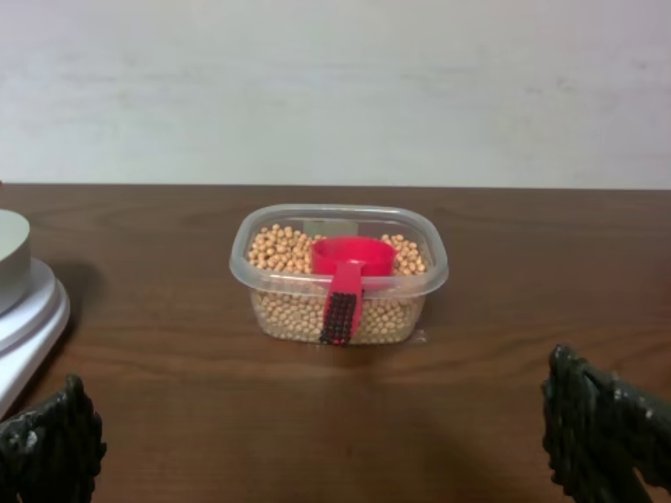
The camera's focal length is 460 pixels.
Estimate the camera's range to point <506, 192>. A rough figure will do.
approx. 25 inches
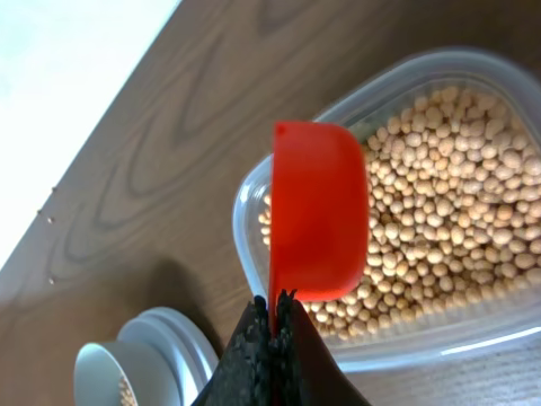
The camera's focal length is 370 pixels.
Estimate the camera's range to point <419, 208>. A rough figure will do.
approx. 7 inches
